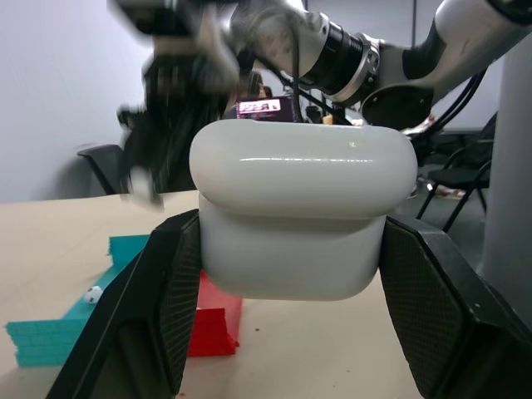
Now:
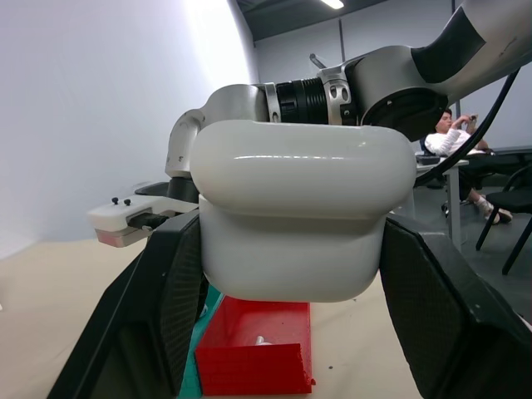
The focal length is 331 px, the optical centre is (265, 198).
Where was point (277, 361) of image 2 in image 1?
[200, 325]
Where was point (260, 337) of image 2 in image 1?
hidden
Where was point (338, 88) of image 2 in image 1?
moved
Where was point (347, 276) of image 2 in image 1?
moved
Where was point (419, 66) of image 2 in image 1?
moved
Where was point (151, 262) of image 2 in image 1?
on the gripper
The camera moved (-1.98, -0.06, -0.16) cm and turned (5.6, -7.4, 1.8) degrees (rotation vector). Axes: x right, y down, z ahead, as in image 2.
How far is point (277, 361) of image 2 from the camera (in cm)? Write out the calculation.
Same point in image 1: (200, 325)
Lens distortion: small
Corrected for the turn = (200, 325) rotated by (-5.6, 7.4, -1.8) degrees = (246, 363)
Parallax in x = 246 - 277 = -31 px
Pixels from centre = 246 - 265 = -19 px
Depth = (focal length · move right - pixels from centre · move ahead) / parallax = (331 · (-1.98) - (-19) · (-0.16)) / (-31) = (-655.38 - 3.04) / (-31) = -658.42 / (-31) = 21.2 cm
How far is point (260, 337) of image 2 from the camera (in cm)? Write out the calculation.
Same point in image 1: hidden, so can't triangulate
Estimated depth ≈ 29.5 cm
